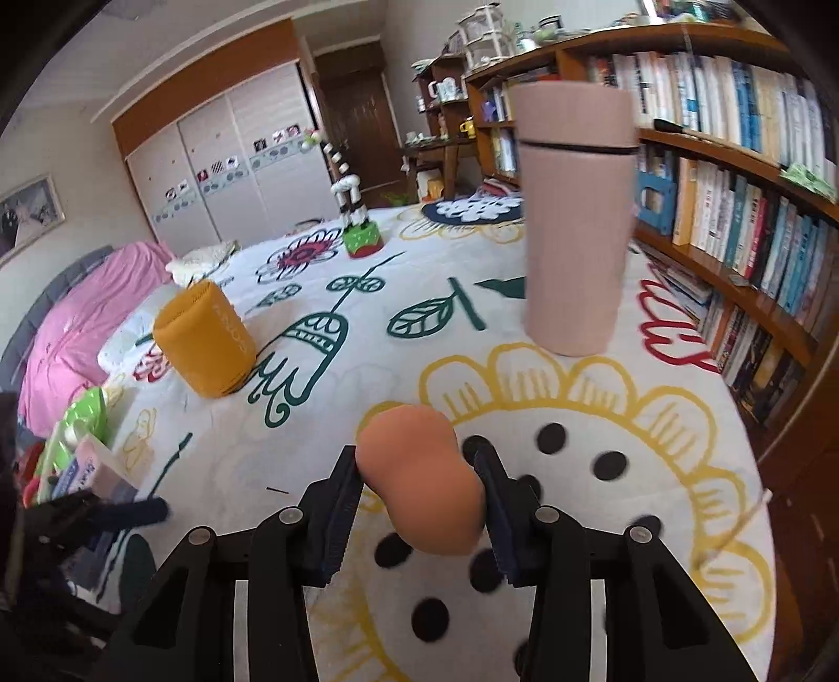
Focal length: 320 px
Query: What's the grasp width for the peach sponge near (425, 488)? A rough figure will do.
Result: 3 cm
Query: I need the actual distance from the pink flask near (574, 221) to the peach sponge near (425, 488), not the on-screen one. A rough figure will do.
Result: 13 cm
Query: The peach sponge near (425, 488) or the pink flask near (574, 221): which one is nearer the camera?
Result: the peach sponge
